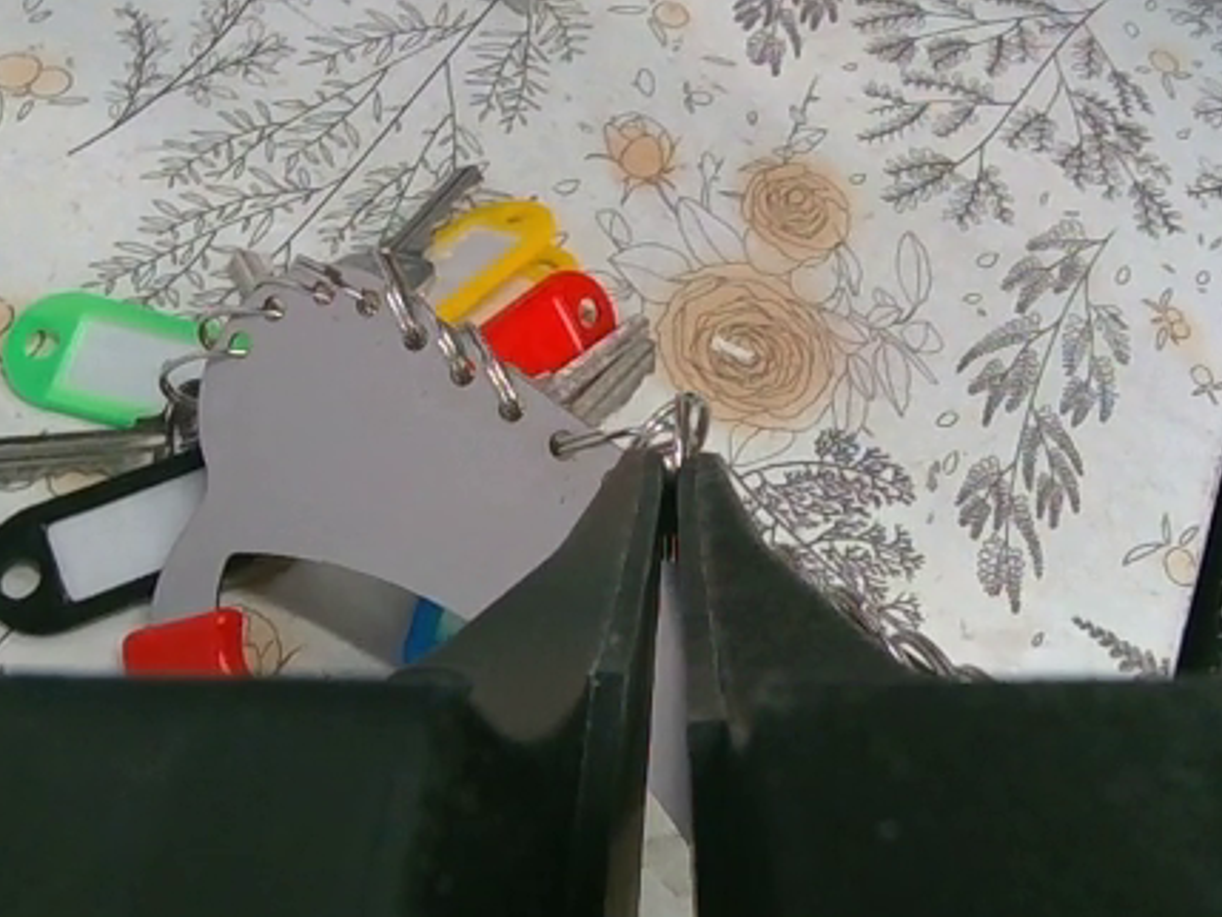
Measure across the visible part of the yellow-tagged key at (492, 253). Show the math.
Real span ≈ 2.7 cm
Edge pixels: (434, 281), (556, 224)
Apparent span = √((556 - 434)² + (281 - 224)²) = 135 px
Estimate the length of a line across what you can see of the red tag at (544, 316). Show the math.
Real span ≈ 1.5 cm
Edge pixels: (528, 294), (575, 358)
Apparent span = √((575 - 528)² + (358 - 294)²) = 79 px
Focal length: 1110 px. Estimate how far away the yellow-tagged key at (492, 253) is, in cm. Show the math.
Depth = focal length × real span / apparent span = 1110 × 2.7 / 135 = 22.2 cm
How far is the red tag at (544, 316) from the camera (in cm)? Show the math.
Depth = focal length × real span / apparent span = 1110 × 1.5 / 79 = 21.1 cm
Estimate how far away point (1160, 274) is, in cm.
27.6
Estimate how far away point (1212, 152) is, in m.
0.305
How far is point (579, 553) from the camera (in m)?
0.107
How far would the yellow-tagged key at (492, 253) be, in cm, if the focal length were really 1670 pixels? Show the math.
Depth = focal length × real span / apparent span = 1670 × 2.7 / 135 = 33.4 cm
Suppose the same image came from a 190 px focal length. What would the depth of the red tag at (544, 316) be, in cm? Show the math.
Depth = focal length × real span / apparent span = 190 × 1.5 / 79 = 3.6 cm
